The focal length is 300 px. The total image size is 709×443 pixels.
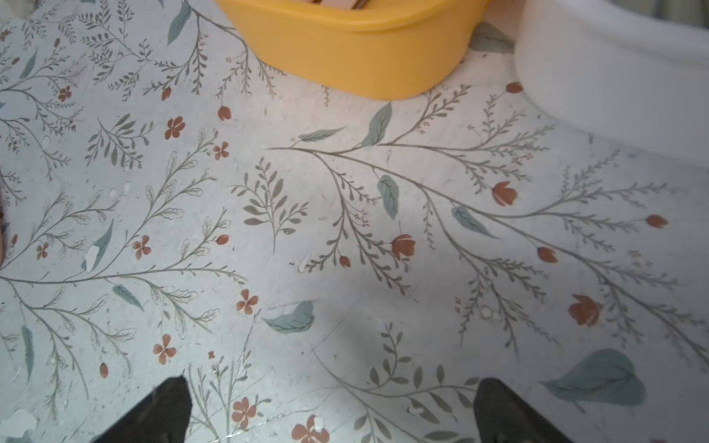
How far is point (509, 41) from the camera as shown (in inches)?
6.86

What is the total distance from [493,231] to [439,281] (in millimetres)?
34

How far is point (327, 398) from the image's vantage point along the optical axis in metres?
0.142

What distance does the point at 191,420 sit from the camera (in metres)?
0.150

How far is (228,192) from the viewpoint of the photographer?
0.183 meters

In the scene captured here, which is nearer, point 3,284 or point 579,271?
point 579,271

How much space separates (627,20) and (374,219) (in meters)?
0.110

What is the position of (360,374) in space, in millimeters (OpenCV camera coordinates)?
(2, 68, 142)

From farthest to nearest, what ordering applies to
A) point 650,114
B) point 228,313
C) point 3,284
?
1. point 3,284
2. point 228,313
3. point 650,114

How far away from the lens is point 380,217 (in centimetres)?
16.1

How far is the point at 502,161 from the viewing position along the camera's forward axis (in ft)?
0.517

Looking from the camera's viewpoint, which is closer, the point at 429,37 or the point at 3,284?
the point at 429,37

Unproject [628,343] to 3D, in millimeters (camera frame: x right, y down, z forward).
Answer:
(109, 46, 129)

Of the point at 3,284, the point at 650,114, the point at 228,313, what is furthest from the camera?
the point at 3,284

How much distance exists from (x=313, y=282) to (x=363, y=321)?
0.032 metres

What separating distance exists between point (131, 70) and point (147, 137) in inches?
2.64

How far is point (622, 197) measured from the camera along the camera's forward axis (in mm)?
144

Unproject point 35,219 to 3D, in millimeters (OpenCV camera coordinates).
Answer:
(-240, -2, 209)

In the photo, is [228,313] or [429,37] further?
[228,313]

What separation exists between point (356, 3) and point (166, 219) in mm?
176

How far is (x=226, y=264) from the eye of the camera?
17.0cm

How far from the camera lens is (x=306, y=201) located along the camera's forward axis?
17.2 cm

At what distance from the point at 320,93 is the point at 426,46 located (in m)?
0.077
